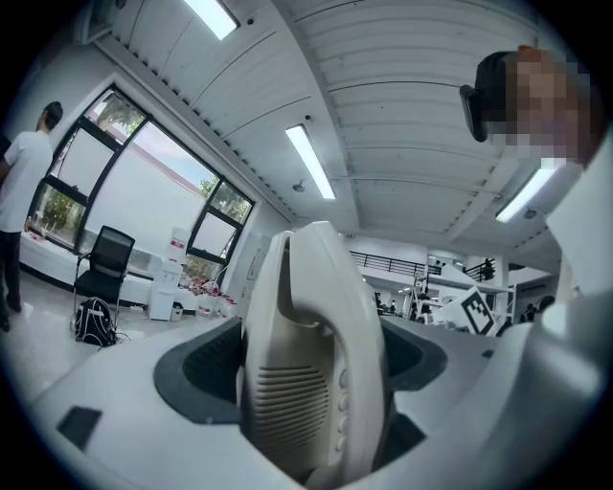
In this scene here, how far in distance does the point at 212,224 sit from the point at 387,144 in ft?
9.94

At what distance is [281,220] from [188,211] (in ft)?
6.90

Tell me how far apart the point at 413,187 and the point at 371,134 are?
38.67 inches

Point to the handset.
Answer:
(360,349)

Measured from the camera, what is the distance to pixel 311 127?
1379mm

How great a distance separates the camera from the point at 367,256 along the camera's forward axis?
717.8cm

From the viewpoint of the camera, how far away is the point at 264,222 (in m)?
3.15

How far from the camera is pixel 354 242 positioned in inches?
299.74

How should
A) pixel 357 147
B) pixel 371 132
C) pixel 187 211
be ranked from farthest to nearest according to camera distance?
pixel 187 211
pixel 357 147
pixel 371 132

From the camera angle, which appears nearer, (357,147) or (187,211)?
(357,147)

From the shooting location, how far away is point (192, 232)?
6.849ft

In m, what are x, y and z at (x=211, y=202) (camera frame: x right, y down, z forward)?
(-1.796, -0.827, 2.301)

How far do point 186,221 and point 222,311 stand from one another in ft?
5.47

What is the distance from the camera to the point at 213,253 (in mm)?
2522

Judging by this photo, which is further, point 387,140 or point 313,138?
point 313,138

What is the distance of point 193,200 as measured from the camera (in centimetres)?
205.6

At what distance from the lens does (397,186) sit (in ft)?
5.87

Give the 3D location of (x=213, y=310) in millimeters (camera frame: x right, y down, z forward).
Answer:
(-1606, 1083, 2049)
